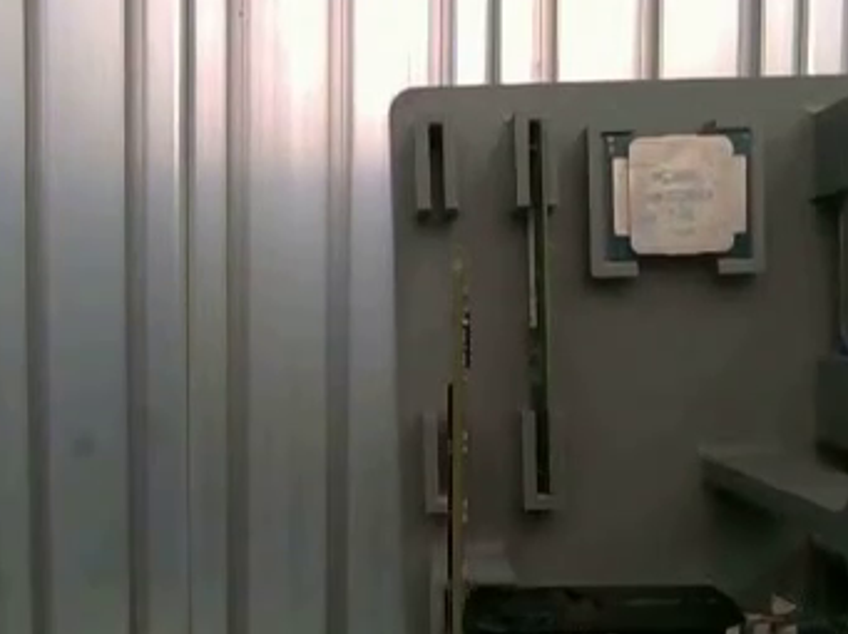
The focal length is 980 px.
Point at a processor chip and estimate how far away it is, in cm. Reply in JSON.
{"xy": [687, 177], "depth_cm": 35.4}
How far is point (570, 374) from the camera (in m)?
0.370
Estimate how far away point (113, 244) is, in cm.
37.9
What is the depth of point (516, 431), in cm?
37.0
